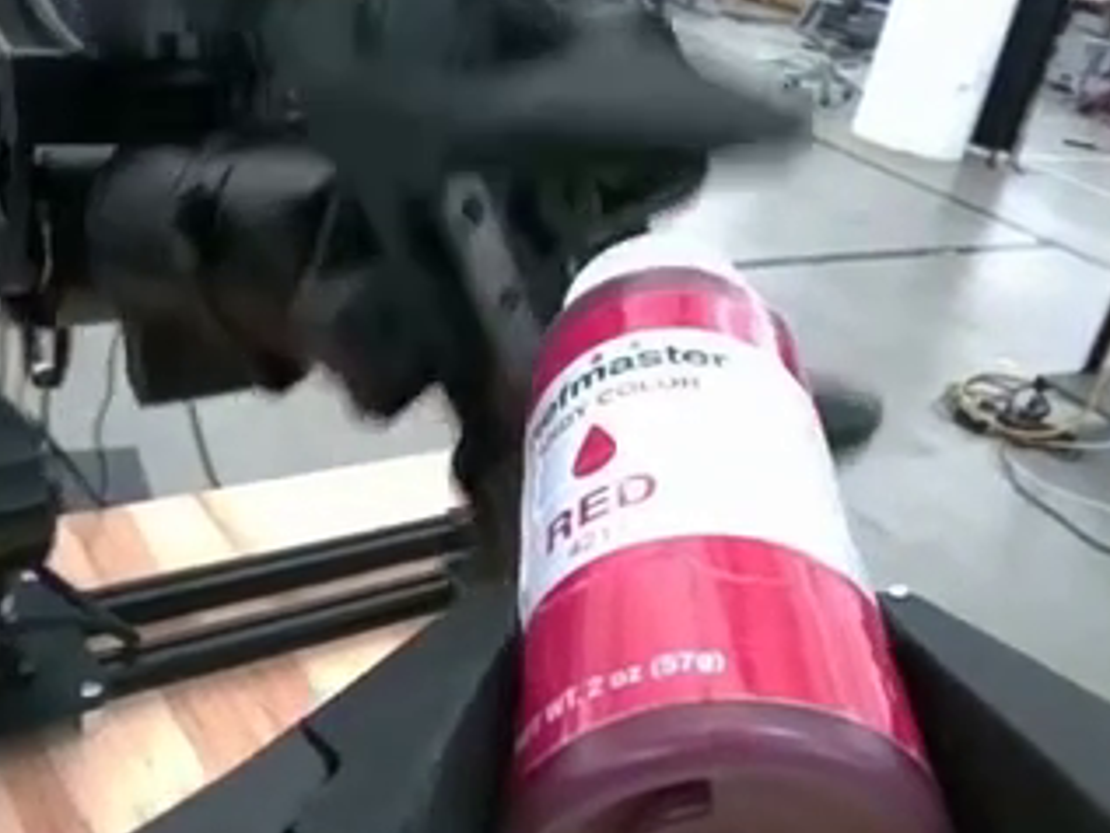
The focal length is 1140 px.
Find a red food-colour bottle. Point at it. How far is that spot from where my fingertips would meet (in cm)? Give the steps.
Where the fingertips would meet: at (701, 636), depth ≈ 10.9 cm
Red food-colour bottle: at (723, 820), depth ≈ 7.7 cm
Ahead = object depth - fingertip depth = 7.7 - 10.9 = -3.2 cm
Right of the fingertips ≈ -0.2 cm
Down from the fingertips ≈ 0.7 cm
Straight-line distance = √(ahead² + right² + down²) = √((-3.2)² + (-0.2)² + 0.7²) = 3.3 cm
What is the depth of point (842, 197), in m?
5.426
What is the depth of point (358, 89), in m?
0.180
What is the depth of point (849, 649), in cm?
8.5
